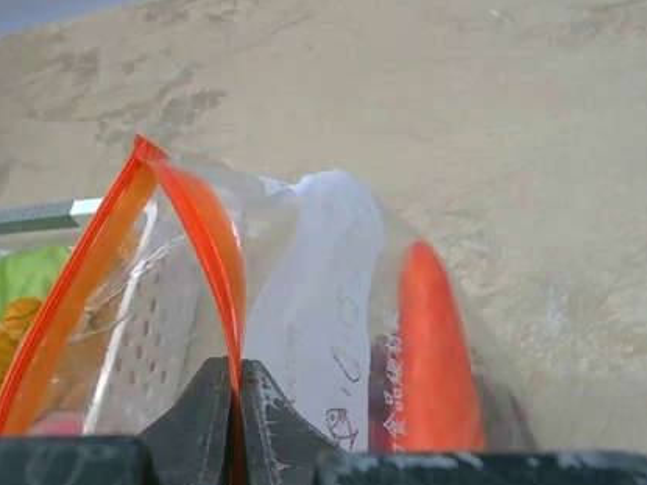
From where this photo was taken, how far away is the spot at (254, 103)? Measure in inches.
I'd say 21.2 in.

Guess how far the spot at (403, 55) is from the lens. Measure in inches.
20.5 in from the camera.

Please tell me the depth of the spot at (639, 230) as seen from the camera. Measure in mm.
Somewhere near 384 mm.

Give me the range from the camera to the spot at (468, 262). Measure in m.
Roughly 0.402 m from the viewpoint.

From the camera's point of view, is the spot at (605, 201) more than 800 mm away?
No

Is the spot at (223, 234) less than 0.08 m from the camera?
No

